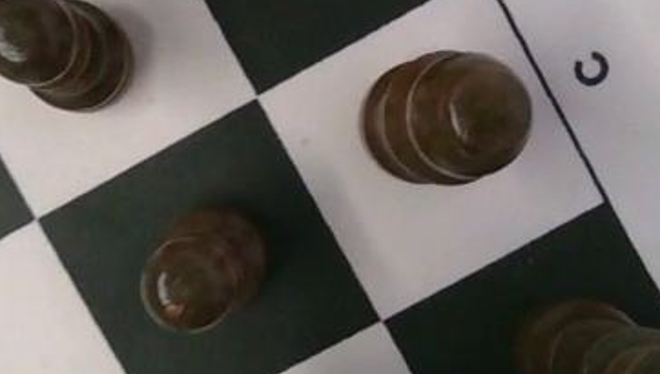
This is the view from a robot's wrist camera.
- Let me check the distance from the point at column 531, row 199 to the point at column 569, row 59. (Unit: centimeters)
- 2.1 centimetres
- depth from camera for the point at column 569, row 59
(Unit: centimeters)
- 11.4 centimetres
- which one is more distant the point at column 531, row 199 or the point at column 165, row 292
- The point at column 531, row 199
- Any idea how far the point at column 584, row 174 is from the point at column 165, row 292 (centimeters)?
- 6.3 centimetres
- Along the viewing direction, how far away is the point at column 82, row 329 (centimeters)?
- 11.3 centimetres
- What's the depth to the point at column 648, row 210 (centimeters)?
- 11.6 centimetres
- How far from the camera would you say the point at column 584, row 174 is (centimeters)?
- 11.5 centimetres
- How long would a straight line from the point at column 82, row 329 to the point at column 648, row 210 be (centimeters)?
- 8.4 centimetres
